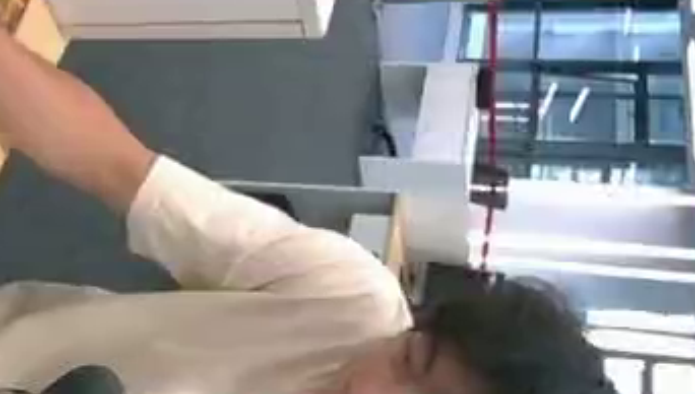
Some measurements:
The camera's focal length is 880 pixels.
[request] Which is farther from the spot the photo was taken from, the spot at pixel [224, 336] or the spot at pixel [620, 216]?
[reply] the spot at pixel [620, 216]
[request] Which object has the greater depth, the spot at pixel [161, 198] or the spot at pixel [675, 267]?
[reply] the spot at pixel [675, 267]
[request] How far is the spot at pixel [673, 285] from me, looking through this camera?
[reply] 5.35m
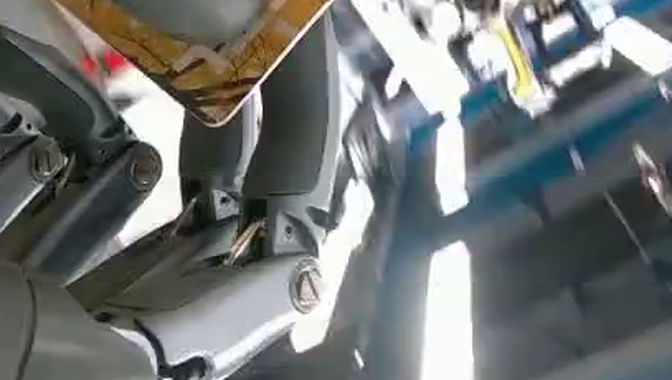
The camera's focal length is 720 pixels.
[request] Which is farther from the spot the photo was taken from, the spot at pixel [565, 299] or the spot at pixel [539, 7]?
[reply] the spot at pixel [565, 299]
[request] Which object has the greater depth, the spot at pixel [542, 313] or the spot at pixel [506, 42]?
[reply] the spot at pixel [542, 313]
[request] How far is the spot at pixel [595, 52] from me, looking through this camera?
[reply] 2.01m
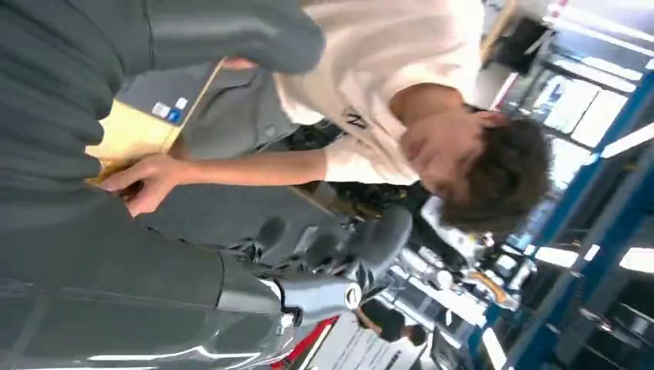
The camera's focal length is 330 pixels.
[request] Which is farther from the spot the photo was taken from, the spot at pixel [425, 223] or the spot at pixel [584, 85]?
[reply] the spot at pixel [584, 85]
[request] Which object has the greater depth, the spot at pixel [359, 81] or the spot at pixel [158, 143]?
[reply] the spot at pixel [359, 81]
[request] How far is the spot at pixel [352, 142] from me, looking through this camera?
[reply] 0.74m
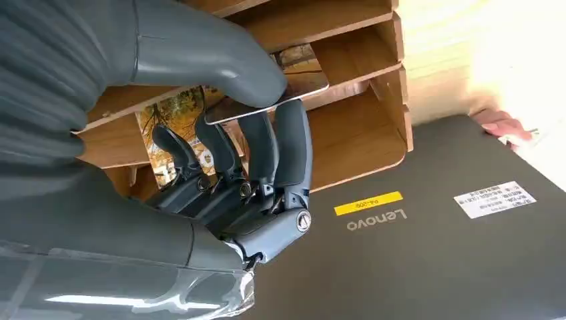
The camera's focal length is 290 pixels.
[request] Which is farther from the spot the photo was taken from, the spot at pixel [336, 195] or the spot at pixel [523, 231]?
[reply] the spot at pixel [336, 195]
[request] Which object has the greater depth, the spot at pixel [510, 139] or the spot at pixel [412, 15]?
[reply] the spot at pixel [510, 139]
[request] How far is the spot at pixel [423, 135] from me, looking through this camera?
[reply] 0.37m
